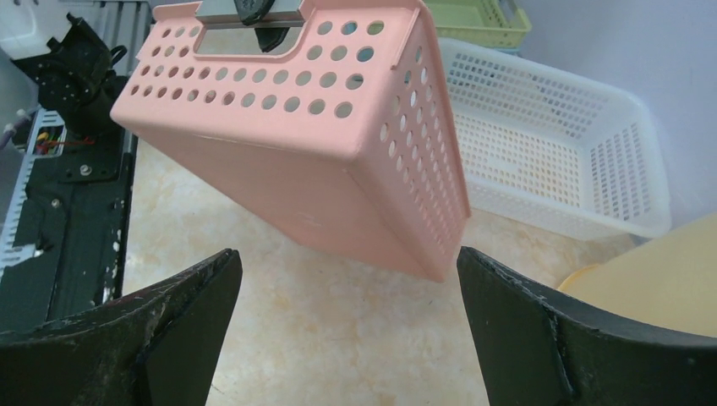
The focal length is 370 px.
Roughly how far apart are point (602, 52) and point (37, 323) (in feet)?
2.808

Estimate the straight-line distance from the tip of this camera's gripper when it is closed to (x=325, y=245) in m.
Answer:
0.273

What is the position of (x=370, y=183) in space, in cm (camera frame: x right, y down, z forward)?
(0.6, -1.1, 18.2)

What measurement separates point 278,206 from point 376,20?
17.4 centimetres

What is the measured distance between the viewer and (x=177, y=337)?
0.312 feet

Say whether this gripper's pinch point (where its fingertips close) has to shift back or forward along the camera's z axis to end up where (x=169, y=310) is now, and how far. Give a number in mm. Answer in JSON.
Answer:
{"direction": "back", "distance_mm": 58}

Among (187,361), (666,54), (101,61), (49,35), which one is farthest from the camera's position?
(666,54)

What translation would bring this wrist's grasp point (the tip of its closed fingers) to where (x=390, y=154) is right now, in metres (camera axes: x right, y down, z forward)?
(0.020, -0.046, 0.037)

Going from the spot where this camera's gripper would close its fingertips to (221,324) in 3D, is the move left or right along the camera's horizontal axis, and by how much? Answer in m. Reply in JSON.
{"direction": "left", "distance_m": 0.043}

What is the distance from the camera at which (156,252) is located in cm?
44.7

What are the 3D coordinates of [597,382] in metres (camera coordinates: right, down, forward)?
(0.042, 0.031, 0.064)

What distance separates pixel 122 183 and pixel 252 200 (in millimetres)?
286

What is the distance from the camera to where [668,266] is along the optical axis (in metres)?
0.317

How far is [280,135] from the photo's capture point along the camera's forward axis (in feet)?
0.572

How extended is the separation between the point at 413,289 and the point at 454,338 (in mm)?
75

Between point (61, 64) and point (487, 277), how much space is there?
502 millimetres

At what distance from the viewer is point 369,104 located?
163 mm

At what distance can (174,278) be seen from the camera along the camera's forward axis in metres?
0.108

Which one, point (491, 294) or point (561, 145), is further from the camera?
point (561, 145)

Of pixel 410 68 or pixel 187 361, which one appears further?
pixel 410 68

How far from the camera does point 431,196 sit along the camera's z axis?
26.8 cm

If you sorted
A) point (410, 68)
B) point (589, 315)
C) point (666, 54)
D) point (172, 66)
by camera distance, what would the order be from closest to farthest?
1. point (589, 315)
2. point (410, 68)
3. point (172, 66)
4. point (666, 54)

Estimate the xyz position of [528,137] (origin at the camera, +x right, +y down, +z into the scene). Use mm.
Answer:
(289, -116, 623)

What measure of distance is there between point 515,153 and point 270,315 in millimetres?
456

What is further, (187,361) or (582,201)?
(582,201)

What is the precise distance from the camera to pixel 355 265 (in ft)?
1.543

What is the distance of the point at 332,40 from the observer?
18.2 centimetres
